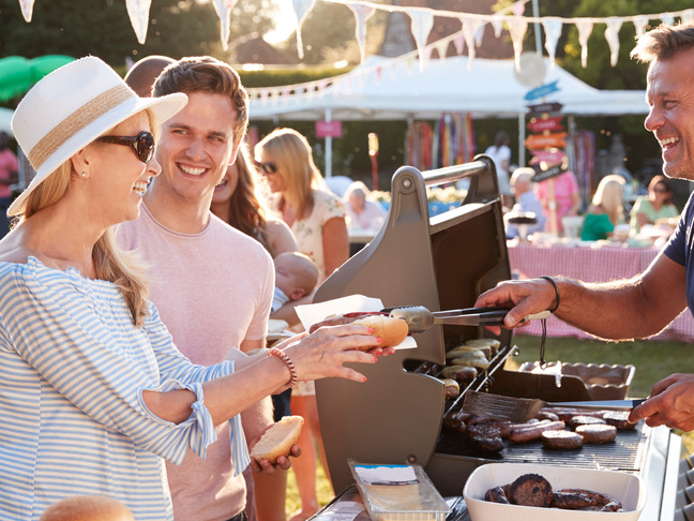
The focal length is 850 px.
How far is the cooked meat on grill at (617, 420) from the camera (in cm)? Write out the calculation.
Edges: (607, 424), (636, 424)
True size ≈ 9.8 cm
Size in pixels = 636 - 607 = 29 px
Distance from the camera = focal length * true size / size in pixels = 850 * 9.8 / 29 = 287.2 cm
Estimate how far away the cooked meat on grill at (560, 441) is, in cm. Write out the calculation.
Edges: (542, 440), (583, 440)
True size ≈ 12.5 cm
Size in pixels = 583 - 542 = 41 px
Distance from the camera = focal length * true size / size in pixels = 850 * 12.5 / 41 = 259.1 cm
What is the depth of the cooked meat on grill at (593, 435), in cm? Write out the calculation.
Edges: (575, 431), (617, 430)
True size ≈ 13.2 cm
Size in pixels = sqrt((617 - 575)^2 + (431 - 430)^2) = 42 px
Distance from the camera = focal length * true size / size in pixels = 850 * 13.2 / 42 = 267.1 cm
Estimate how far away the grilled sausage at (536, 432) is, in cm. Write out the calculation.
Edges: (509, 436), (564, 424)
True size ≈ 17.9 cm
Size in pixels = sqrt((564 - 509)^2 + (436 - 424)^2) = 56 px
Distance from the camera = focal length * true size / size in pixels = 850 * 17.9 / 56 = 271.7 cm
